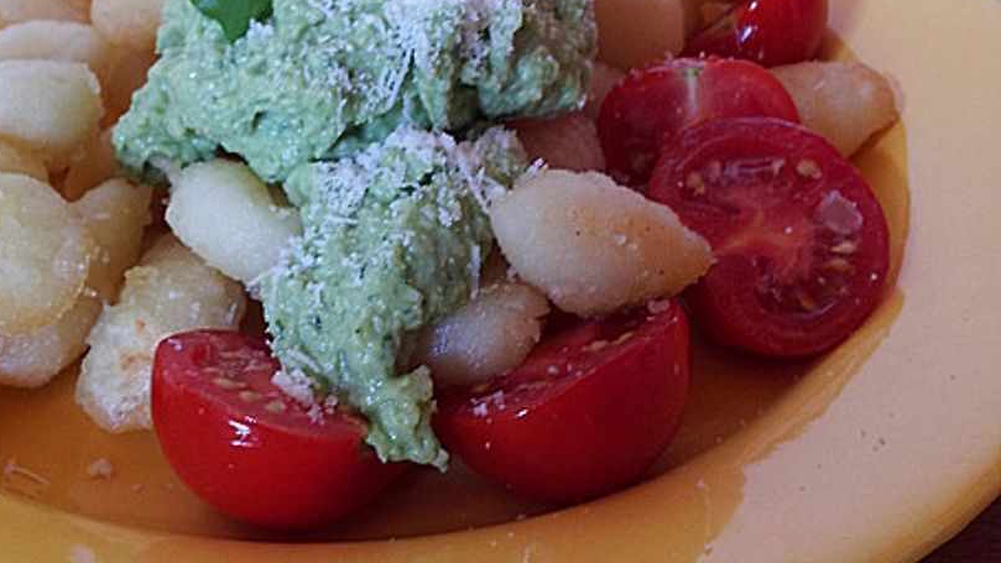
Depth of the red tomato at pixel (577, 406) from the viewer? 260mm
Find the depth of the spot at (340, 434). 262mm
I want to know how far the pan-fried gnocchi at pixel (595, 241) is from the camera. 271mm
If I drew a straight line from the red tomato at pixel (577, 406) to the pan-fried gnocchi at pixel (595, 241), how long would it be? 24mm
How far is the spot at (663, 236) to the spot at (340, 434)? 54mm
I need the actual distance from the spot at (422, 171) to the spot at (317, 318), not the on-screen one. 27mm
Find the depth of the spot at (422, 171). 283mm
